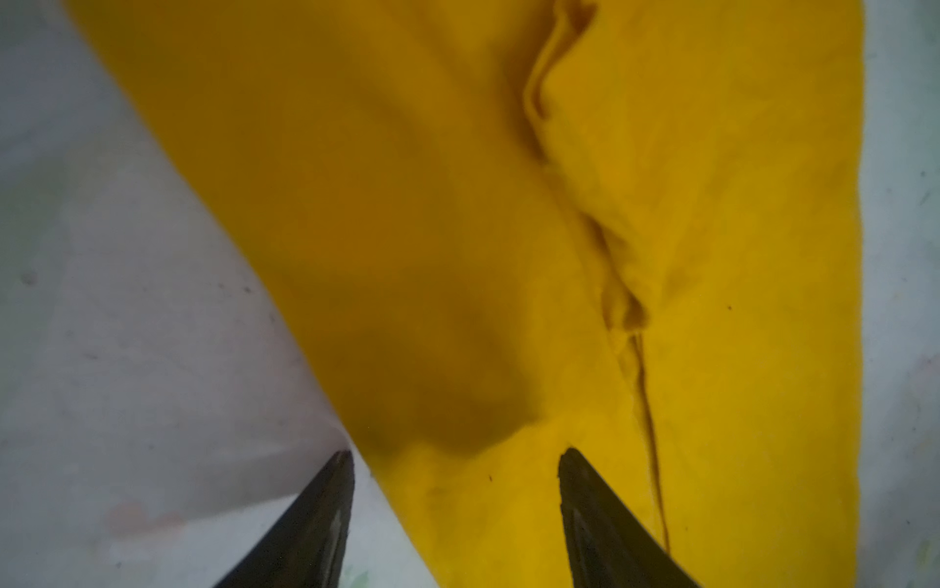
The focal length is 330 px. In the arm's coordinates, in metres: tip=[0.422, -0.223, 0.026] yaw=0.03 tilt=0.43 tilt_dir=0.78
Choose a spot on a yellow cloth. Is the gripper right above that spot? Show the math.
Yellow cloth: pixel (592, 282)
Where the gripper would land: (447, 456)
Error right in the picture ≈ 0.045 m
Error up in the picture ≈ 0.049 m
Picture right, in the arm's axes = (cos(yaw), sin(yaw)) = (cos(0.03), sin(0.03)) = (1.000, 0.030)
Picture up, in the arm's axes = (-sin(yaw), cos(yaw)) = (-0.030, 1.000)
Move = error right × picture right + error up × picture up = 0.045 × (1.000, 0.030) + 0.049 × (-0.030, 1.000) = (0.044, 0.050) m
New position = tip + move = (0.422, -0.223) + (0.044, 0.050) = (0.466, -0.173) m
Length of the move = √(0.044² + 0.050²) = 0.067 m
Lined up (within 0.02 m)? 0.067 ≥ 0.02, so no
